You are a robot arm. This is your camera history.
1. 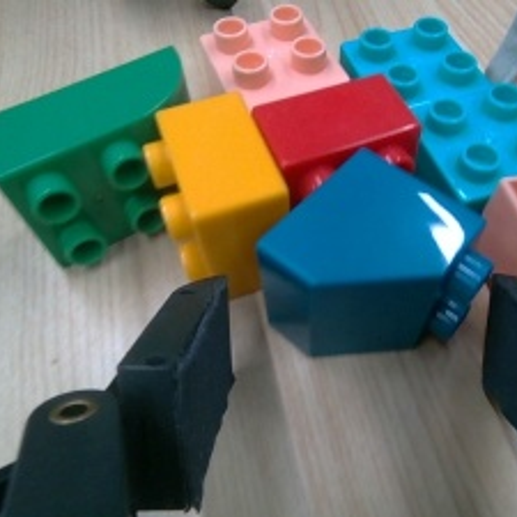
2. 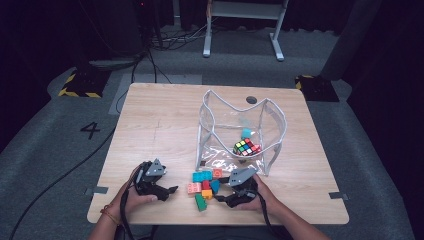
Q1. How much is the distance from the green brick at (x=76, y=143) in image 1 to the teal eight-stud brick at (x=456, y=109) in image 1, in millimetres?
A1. It comes to 85 mm.

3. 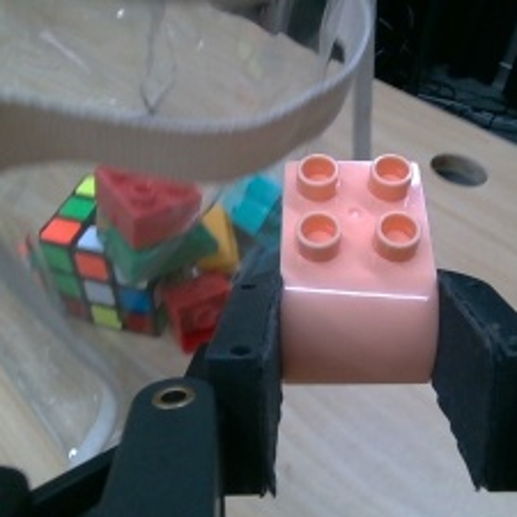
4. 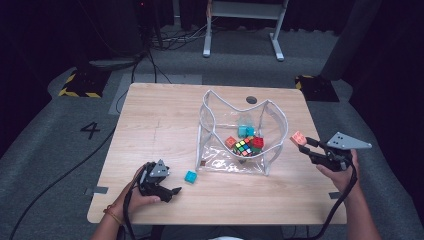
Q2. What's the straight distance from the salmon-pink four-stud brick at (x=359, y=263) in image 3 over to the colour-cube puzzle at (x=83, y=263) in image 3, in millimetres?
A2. roughly 186 mm

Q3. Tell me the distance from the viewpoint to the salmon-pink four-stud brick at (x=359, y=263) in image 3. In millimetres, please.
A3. That's 88 mm.

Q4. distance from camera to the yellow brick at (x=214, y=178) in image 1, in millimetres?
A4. It's 96 mm away.

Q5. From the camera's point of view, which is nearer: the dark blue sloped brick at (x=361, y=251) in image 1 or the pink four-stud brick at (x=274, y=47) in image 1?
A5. The dark blue sloped brick sits closer.

